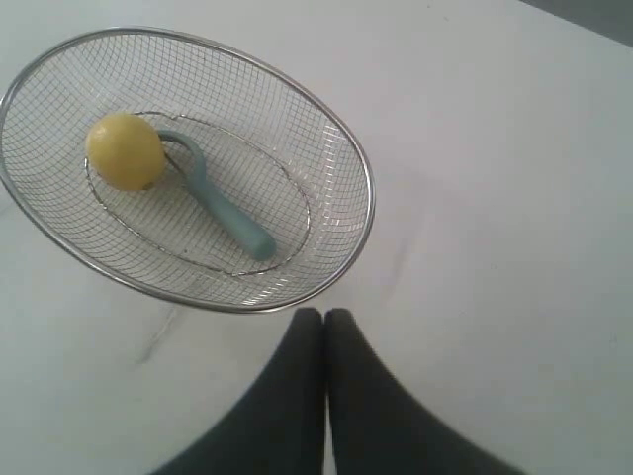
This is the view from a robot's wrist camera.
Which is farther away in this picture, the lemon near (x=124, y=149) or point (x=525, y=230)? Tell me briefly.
Point (x=525, y=230), by depth.
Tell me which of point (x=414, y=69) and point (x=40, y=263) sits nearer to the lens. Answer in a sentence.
It's point (x=40, y=263).
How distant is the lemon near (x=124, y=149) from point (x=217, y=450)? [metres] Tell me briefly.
Around 0.362 m, point to point.
